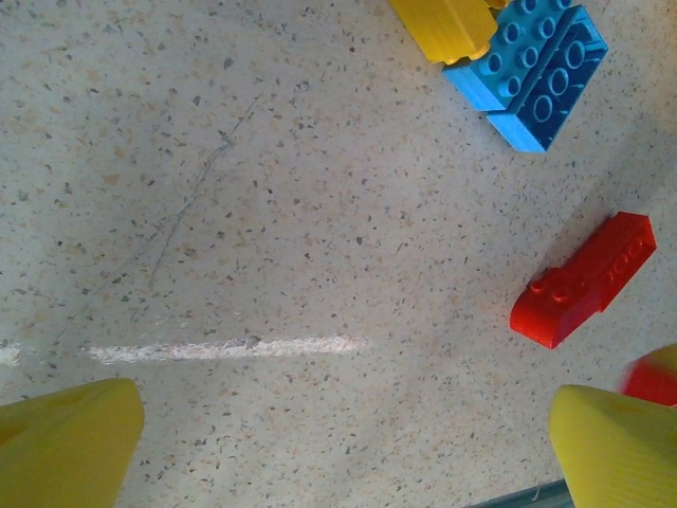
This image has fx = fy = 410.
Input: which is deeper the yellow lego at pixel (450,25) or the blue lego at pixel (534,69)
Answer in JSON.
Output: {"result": "blue lego"}
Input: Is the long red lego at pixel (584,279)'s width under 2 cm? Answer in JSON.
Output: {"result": false}
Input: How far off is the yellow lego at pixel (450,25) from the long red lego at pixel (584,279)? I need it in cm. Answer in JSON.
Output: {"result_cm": 17.7}
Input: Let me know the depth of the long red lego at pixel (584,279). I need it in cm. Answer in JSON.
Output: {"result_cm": 25.4}
